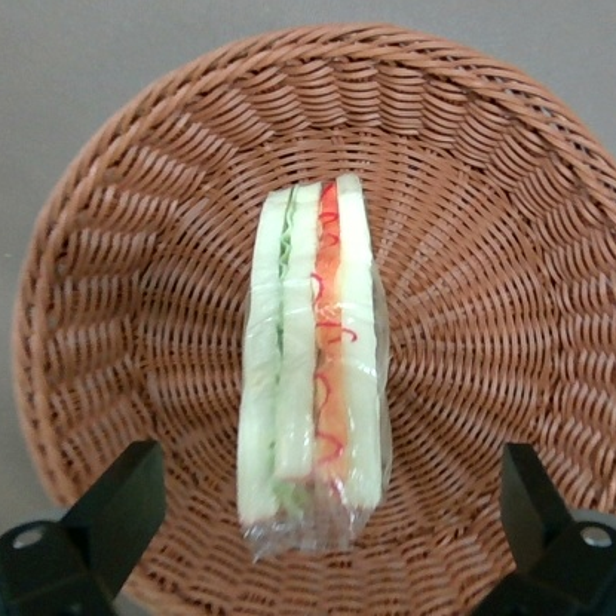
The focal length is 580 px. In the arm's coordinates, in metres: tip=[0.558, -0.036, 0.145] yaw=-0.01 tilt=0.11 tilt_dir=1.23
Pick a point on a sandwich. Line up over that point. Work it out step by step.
Sandwich: at (312, 379)
Going straight down, the gripper lands at: (339, 420)
Offset right in the image ≈ -0.009 m
Offset up in the image ≈ 0.012 m
Image right, in the arm's axes = (cos(yaw), sin(yaw)) = (cos(-0.01), sin(-0.01)) = (1.000, -0.010)
Image up, in the arm's axes = (-sin(yaw), cos(yaw)) = (0.010, 1.000)
Move = offset right × image right + offset up × image up = -0.009 × (1.000, -0.010) + 0.012 × (0.010, 1.000) = (-0.009, 0.012) m
Target = tip + move = (0.558, -0.036) + (-0.009, 0.012) = (0.549, -0.024) m
Length of the move = √((-0.009)² + 0.012²) = 0.015 m
Lined up before the move (within 0.02 m)? 0.015 < 0.02, so yes
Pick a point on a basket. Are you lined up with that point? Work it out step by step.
Basket: at (539, 275)
Going straight down, the gripper lands at: (339, 420)
Offset right in the image ≈ 0.101 m
Offset up in the image ≈ 0.037 m
Image right, in the arm's axes = (cos(yaw), sin(yaw)) = (cos(-0.01), sin(-0.01)) = (1.000, -0.010)
Image up, in the arm's axes = (-sin(yaw), cos(yaw)) = (0.010, 1.000)
Move = offset right × image right + offset up × image up = 0.101 × (1.000, -0.010) + 0.037 × (0.010, 1.000) = (0.101, 0.036) m
Target = tip + move = (0.558, -0.036) + (0.101, 0.036) = (0.659, 0.000) m
Length of the move = √(0.101² + 0.036²) = 0.107 m
Lined up (within 0.02 m)? 0.107 ≥ 0.02, so no
